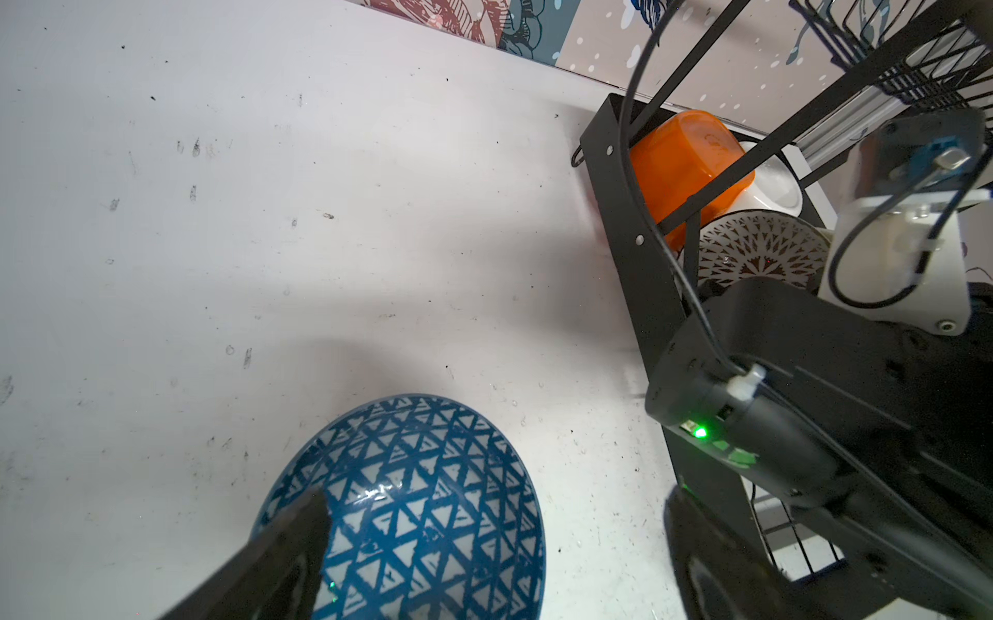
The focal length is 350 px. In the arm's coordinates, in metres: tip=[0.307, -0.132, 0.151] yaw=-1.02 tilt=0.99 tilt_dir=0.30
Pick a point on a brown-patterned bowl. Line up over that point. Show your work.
Brown-patterned bowl: at (763, 252)
Going straight down, the gripper lands at: (408, 500)
Offset right in the image ≈ 0.261 m
Offset up in the image ≈ 0.169 m
Image right, in the arm's axes = (cos(yaw), sin(yaw)) = (cos(-1.02), sin(-1.02)) = (0.523, -0.852)
Image up, in the arm's axes = (-sin(yaw), cos(yaw)) = (0.852, 0.523)
Move = offset right · image right + offset up · image up = 0.261 · (0.523, -0.852) + 0.169 · (0.852, 0.523) = (0.280, -0.134) m
Goal = tip + move = (0.307, -0.132) + (0.280, -0.134) = (0.587, -0.266) m
Length of the move = √(0.280² + (-0.134)²) = 0.310 m
Lined up before the move (within 0.02 m)? 0.310 ≥ 0.02, so no
